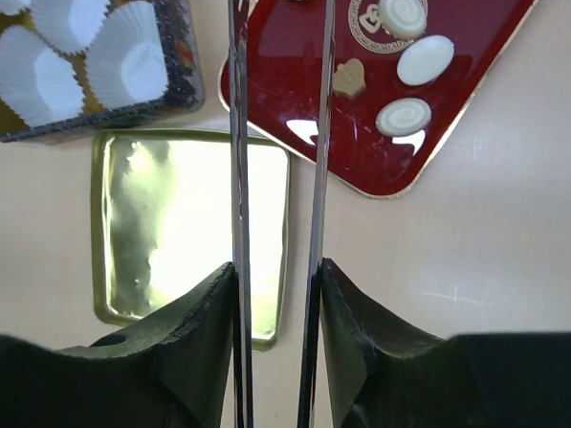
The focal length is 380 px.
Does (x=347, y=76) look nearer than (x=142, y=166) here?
Yes

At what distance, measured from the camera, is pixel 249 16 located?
0.287 metres

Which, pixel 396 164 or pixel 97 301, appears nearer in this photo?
pixel 396 164

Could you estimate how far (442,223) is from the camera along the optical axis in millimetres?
281

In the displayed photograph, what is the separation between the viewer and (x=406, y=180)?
280 mm

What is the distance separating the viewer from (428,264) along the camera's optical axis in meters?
0.286

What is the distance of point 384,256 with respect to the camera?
29.3 cm

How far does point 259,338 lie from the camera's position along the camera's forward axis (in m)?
0.321

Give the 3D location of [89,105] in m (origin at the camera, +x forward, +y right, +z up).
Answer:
(0.297, -0.153, 0.085)

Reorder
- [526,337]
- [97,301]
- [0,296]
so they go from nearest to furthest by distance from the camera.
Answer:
1. [526,337]
2. [97,301]
3. [0,296]

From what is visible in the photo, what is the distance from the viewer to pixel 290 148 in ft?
0.937

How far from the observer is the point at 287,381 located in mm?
323

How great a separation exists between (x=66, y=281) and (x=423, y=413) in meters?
0.390

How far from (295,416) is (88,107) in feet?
1.015

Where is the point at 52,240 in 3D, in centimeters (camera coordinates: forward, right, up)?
(35.6, -22.0, -2.5)

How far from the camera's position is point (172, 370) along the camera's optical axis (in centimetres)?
6.8

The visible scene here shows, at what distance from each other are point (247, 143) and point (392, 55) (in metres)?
0.126

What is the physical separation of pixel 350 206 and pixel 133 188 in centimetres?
18.8

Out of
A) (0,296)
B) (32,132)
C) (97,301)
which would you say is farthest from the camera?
(0,296)

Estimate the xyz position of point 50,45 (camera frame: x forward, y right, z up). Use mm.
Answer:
(290, -179, 128)

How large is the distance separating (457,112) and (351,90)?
7.7 cm

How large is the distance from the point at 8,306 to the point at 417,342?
435 mm
